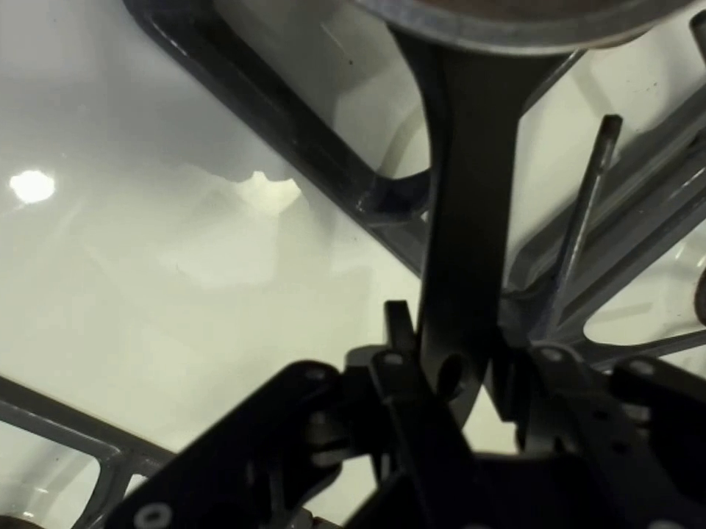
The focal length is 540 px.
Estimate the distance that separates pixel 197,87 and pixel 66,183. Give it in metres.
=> Roughly 0.056 m
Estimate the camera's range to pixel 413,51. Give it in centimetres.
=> Roughly 12.6 cm
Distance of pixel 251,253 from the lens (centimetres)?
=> Roughly 21.6 cm
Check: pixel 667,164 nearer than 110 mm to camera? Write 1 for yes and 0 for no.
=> 0
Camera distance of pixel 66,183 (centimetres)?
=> Roughly 18.3 cm
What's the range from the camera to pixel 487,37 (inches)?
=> Roughly 4.4 in
